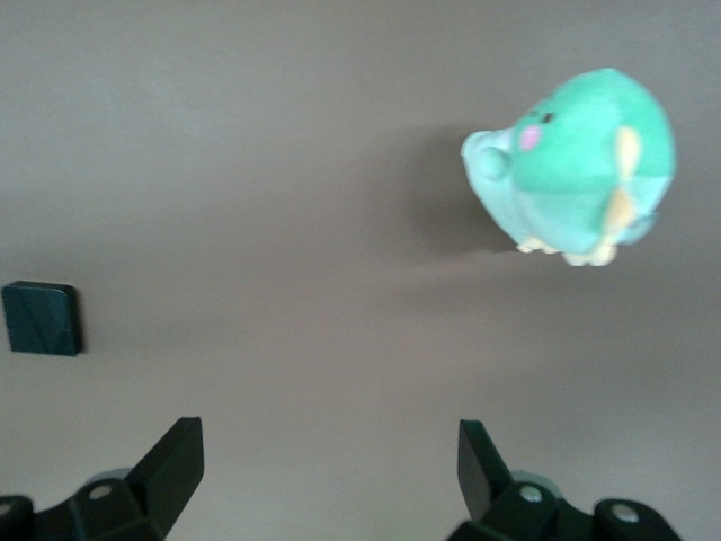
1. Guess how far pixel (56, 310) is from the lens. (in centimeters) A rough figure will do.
Around 48 centimeters.
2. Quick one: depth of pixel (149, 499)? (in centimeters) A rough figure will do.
It's about 11 centimeters away.
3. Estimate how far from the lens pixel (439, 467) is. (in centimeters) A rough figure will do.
That's 55 centimeters.
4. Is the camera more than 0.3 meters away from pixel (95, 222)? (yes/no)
Yes
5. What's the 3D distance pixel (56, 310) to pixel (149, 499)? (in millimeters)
roughly 467 millimeters
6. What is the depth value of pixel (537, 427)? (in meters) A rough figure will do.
Roughly 0.53 meters.
